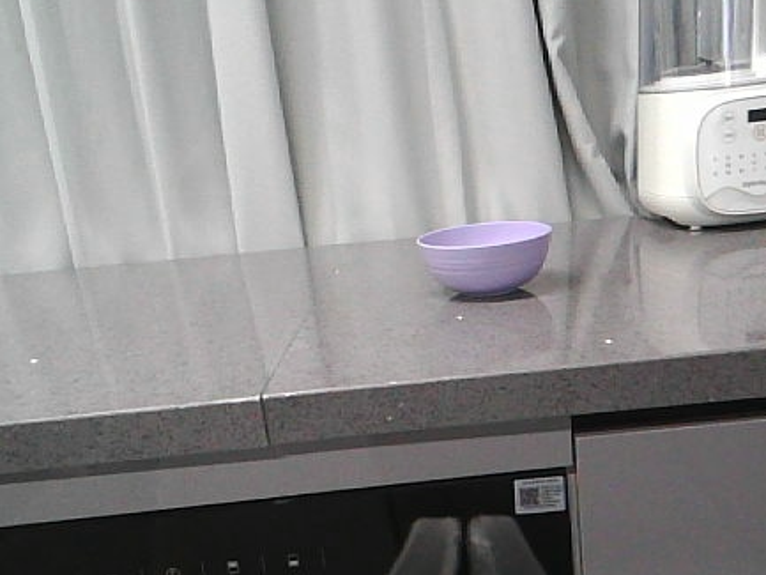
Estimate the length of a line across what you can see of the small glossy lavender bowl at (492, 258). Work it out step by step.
Real size: about 11.4 cm
Edge pixels: (427, 264), (545, 254)
Size in the image = sqrt((545 - 427)^2 + (264 - 254)^2) = 118 px
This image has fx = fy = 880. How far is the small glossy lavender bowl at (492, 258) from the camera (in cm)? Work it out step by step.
Distance from the camera = focal length * real size / size in the image = 880 * 11.4 / 118 = 85.0 cm
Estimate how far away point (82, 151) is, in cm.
122.2
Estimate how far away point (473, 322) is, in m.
0.790
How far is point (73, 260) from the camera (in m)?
1.268
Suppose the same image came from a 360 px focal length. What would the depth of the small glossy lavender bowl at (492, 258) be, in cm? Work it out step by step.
Distance from the camera = focal length * real size / size in the image = 360 * 11.4 / 118 = 34.8 cm
